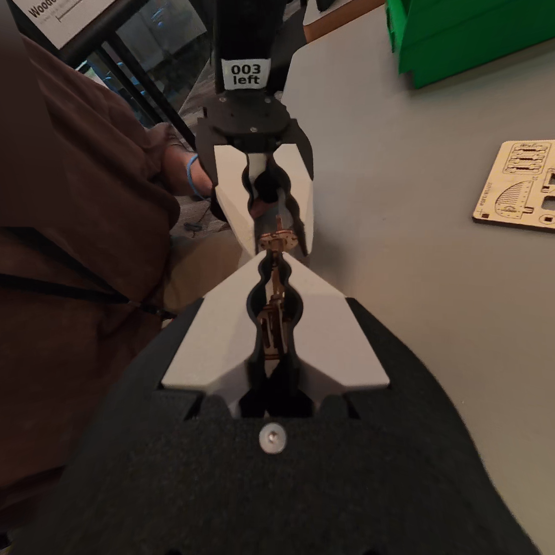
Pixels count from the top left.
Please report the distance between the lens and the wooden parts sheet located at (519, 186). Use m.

0.188 meters

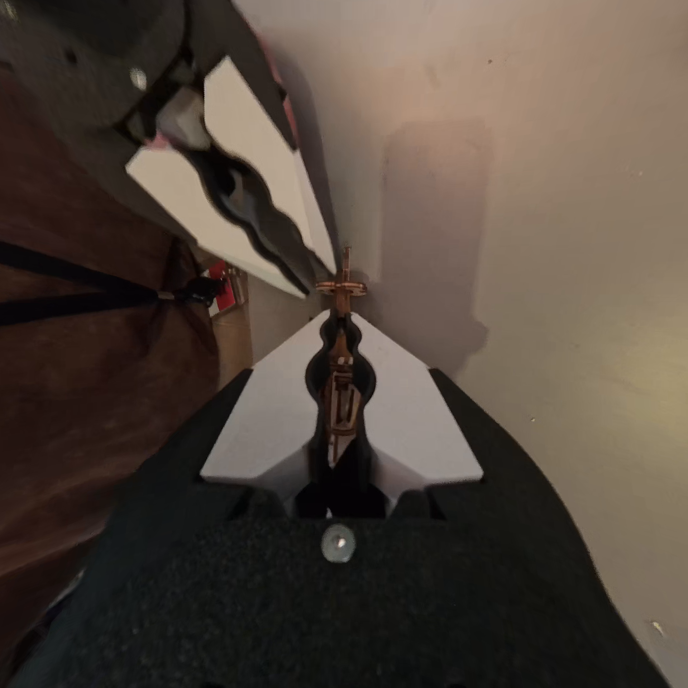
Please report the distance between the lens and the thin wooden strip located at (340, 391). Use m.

0.156 meters

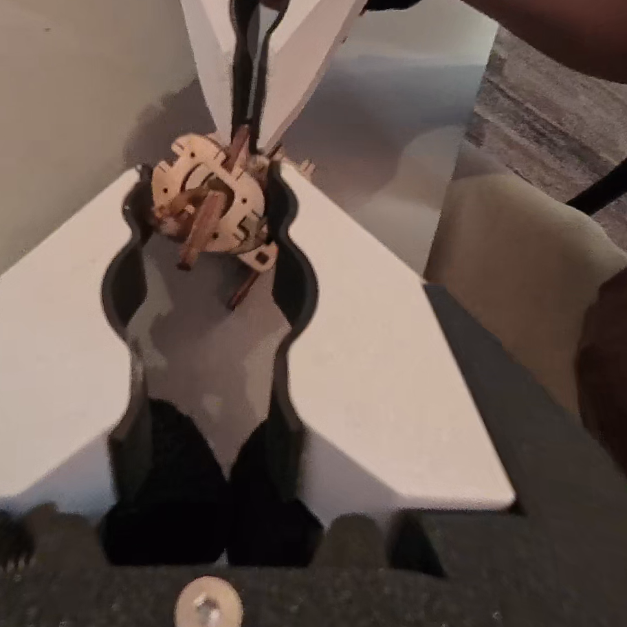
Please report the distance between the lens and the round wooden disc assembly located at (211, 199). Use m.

0.127 meters

